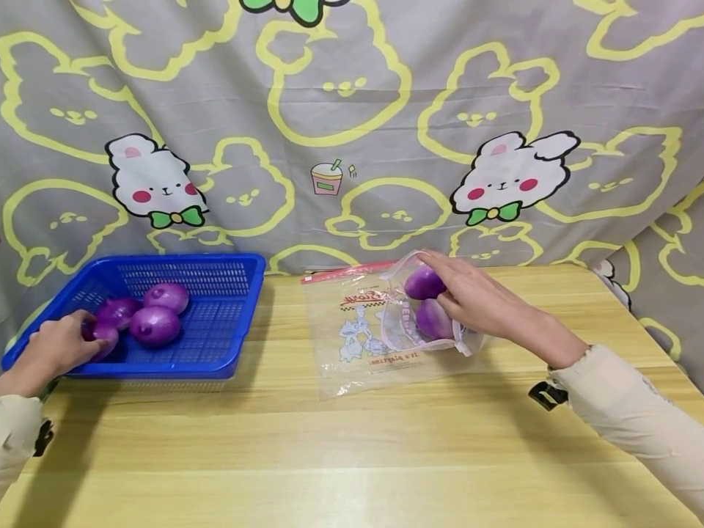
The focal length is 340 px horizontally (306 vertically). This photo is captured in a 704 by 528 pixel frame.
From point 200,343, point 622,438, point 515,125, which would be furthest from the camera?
point 200,343

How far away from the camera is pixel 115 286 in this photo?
0.652 metres

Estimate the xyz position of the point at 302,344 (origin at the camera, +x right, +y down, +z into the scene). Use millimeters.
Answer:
(-88, 158, 600)

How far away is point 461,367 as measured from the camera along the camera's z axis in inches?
21.82

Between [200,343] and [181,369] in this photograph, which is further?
[200,343]

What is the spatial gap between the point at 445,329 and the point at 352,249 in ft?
0.846

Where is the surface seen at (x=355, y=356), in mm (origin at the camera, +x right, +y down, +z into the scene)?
(6, 174, 576)

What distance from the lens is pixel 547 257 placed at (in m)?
0.731

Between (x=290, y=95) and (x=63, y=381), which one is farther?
(x=63, y=381)

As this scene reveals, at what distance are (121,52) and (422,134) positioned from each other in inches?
16.21

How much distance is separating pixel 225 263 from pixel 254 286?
0.370 ft

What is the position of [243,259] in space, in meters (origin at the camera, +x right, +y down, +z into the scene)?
(-0.206, -0.009, 0.639)

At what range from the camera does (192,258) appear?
2.110 feet

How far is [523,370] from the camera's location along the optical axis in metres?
0.543

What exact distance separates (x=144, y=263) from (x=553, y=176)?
773mm

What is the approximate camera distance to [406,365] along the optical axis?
1.842ft

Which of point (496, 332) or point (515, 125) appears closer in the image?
point (496, 332)

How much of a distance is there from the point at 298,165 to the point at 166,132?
197mm

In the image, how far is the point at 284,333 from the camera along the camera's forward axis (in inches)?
24.34

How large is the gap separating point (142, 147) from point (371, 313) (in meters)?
0.494

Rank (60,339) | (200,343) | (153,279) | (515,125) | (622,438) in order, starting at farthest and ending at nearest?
1. (153,279)
2. (200,343)
3. (515,125)
4. (60,339)
5. (622,438)

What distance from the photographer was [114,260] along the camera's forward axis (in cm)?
64.0

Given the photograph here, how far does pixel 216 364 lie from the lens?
0.460 meters
